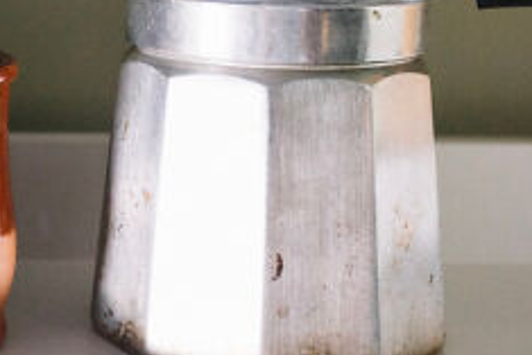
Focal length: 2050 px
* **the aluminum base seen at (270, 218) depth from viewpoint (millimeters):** 588
